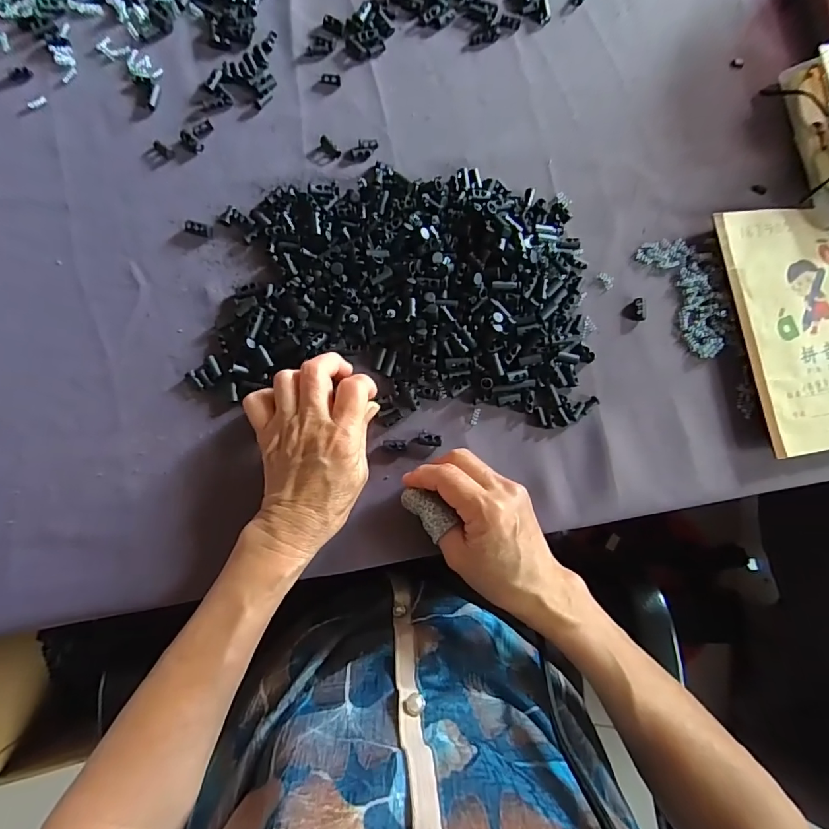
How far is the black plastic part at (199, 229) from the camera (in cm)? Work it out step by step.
Edge pixels: (183, 225), (212, 232)
True span ≈ 2.3 cm
Span in pixels = √((212 - 183)² + (232 - 225)²) = 30 px
Focal length ≈ 460 px
Distance = focal length · true span / span in pixels = 460 · 2.3 / 30 = 35.3 cm
